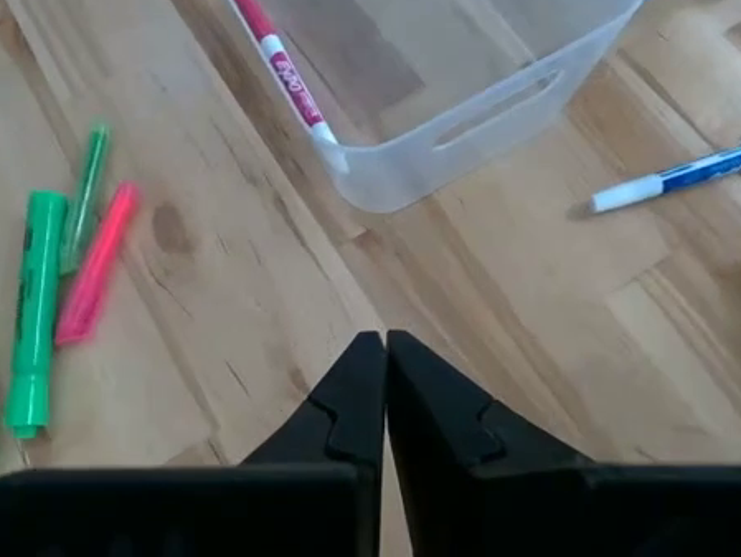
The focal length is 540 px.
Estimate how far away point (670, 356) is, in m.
0.228
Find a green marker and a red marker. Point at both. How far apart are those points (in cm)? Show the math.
Green marker: at (47, 207), depth ≈ 27.2 cm
Red marker: at (83, 308), depth ≈ 26.1 cm
Offset in the image plane ≈ 5.6 cm
Depth offset = 27.2 - 26.1 = 1.1 cm
Total distance = sqrt(offset in the image plane^2 + depth offset^2) = sqrt(5.6^2 + 1.1^2) = 5.7 cm
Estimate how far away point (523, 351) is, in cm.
23.6
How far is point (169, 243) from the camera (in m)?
0.275
